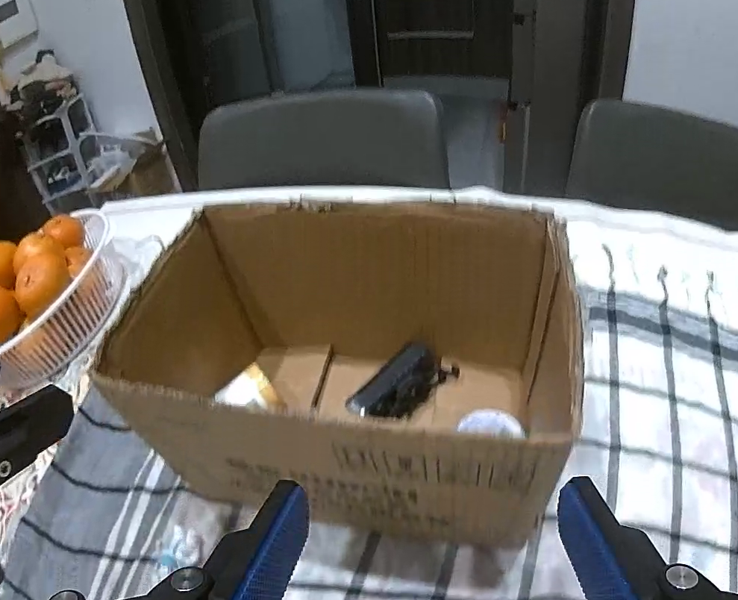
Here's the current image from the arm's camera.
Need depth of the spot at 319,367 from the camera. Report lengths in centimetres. 36 cm
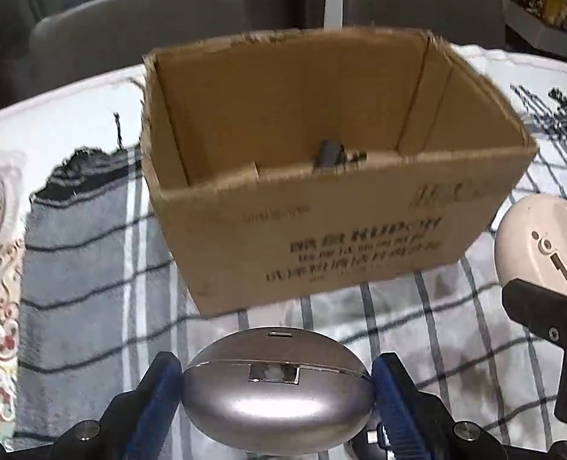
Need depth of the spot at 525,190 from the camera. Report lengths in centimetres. 37 cm
